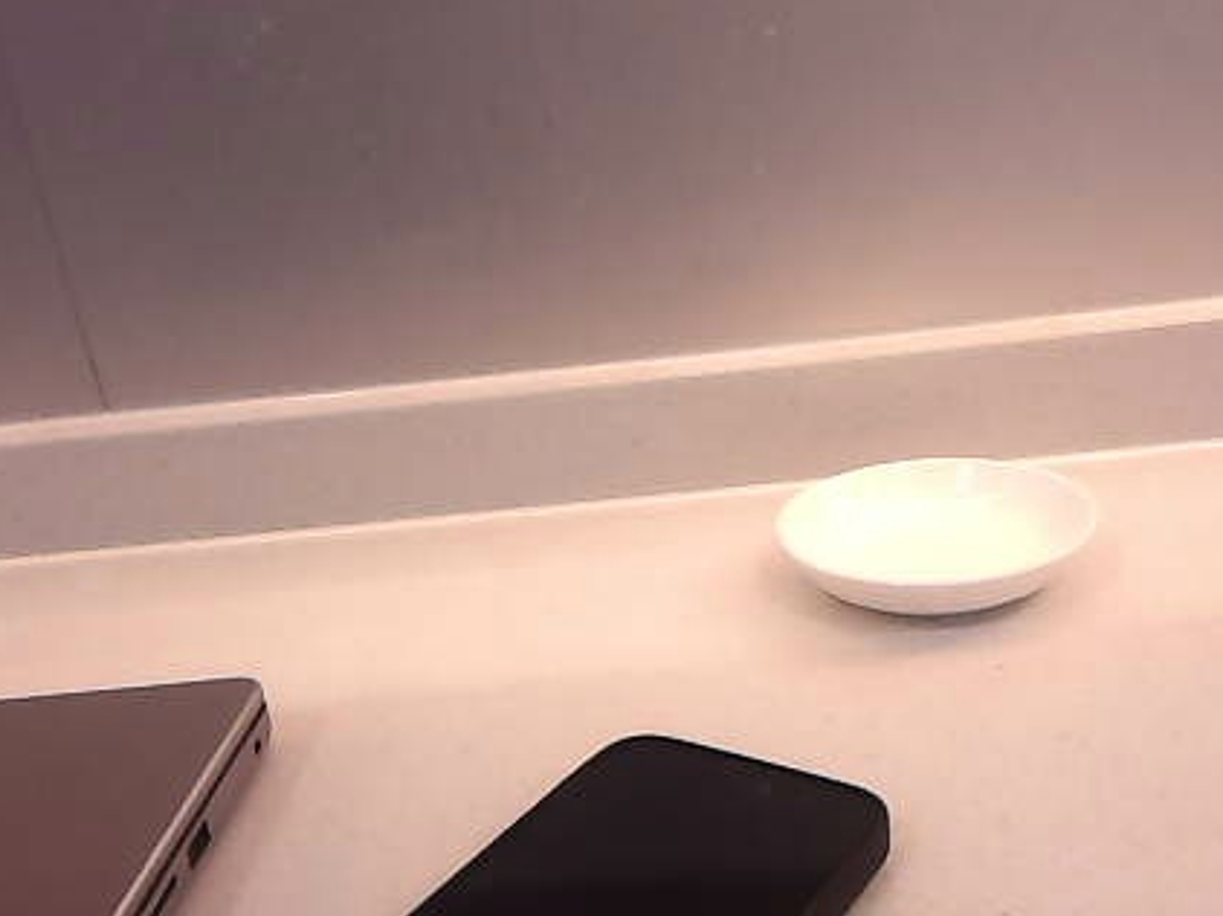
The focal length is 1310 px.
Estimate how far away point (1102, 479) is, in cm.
48.9
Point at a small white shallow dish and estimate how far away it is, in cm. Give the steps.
Pixel: (940, 534)
Edges: (778, 536), (1091, 536)
Size in pixels = 1091 - 778 = 313 px
True size ~ 9.8 cm
Distance from the camera = focal length * true size / size in pixels = 1310 * 9.8 / 313 = 41.0 cm
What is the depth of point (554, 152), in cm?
48.2
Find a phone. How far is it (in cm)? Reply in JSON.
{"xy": [656, 902], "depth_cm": 27.8}
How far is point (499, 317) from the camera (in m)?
0.509
